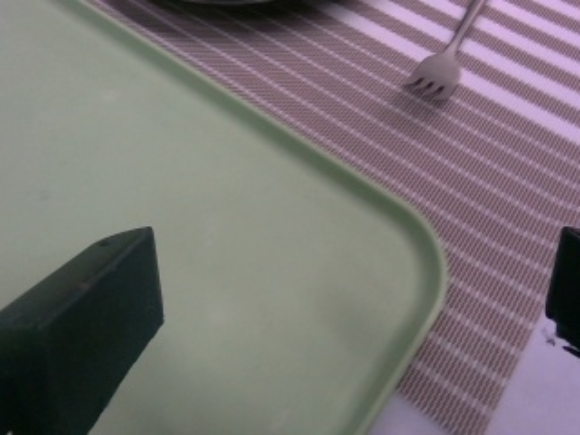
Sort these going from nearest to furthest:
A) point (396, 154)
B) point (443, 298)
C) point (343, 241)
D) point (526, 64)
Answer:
1. point (443, 298)
2. point (343, 241)
3. point (396, 154)
4. point (526, 64)

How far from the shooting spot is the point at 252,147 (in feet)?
0.620

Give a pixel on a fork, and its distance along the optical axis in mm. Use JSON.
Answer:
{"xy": [439, 67], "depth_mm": 206}

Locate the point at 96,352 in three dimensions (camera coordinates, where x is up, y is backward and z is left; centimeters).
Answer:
(-2.3, -6.9, 3.3)

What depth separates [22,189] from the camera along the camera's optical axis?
188mm

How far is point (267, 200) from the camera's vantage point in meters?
0.177

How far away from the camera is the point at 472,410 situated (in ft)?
0.458

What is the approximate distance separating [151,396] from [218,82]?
0.152 m

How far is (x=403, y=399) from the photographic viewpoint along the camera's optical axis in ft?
0.469

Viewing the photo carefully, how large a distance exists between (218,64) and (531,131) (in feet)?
0.552

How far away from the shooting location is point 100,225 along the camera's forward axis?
0.178m

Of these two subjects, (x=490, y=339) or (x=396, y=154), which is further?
(x=396, y=154)

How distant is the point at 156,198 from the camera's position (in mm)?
181

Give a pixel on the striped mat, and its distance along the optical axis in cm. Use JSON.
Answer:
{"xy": [515, 153], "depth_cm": 18.5}

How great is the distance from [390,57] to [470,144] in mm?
68

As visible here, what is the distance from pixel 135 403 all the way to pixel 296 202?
10.0cm

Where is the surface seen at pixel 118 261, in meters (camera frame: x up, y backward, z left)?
(-0.008, -0.075, 0.032)

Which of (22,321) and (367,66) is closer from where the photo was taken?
(22,321)

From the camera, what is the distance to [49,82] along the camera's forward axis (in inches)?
8.44
